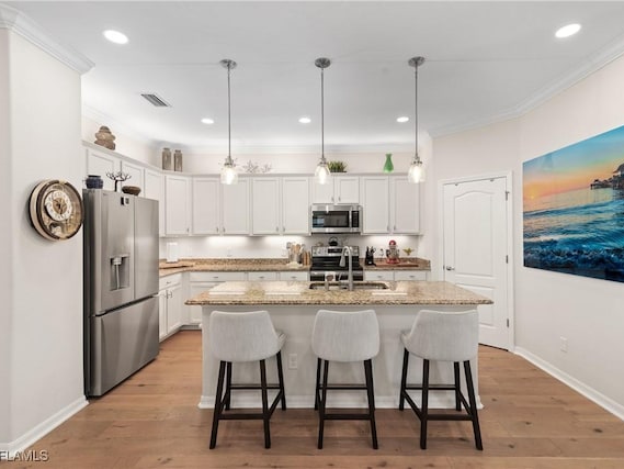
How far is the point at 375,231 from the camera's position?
5.13 meters

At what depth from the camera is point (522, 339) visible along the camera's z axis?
3.71m

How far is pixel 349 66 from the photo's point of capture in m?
2.87

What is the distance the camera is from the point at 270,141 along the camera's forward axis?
5.23 metres

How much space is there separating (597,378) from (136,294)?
426 cm

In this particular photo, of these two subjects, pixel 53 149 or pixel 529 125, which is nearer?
pixel 53 149

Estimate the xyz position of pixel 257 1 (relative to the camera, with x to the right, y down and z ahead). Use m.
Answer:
(-0.35, -1.48, 2.10)

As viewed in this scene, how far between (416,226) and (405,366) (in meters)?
2.92

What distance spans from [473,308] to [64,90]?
3.73 m

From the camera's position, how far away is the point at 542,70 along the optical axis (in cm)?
292

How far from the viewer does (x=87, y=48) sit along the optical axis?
8.70 ft

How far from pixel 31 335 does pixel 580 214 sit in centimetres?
444

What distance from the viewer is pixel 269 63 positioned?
9.32ft

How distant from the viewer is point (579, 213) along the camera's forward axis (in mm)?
2836

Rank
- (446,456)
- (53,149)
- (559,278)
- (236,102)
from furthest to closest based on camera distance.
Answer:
(236,102) → (559,278) → (53,149) → (446,456)

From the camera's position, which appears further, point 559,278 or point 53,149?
point 559,278

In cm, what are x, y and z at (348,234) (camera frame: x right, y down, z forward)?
(60, 0, 535)

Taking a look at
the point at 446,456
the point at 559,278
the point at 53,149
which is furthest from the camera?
the point at 559,278

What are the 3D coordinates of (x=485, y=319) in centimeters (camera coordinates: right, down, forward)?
(221, 107, 409)

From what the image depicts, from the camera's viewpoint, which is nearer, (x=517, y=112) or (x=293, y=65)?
(x=293, y=65)

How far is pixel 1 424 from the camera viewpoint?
2204 millimetres

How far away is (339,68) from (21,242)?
2.75 meters

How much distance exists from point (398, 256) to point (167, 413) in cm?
381
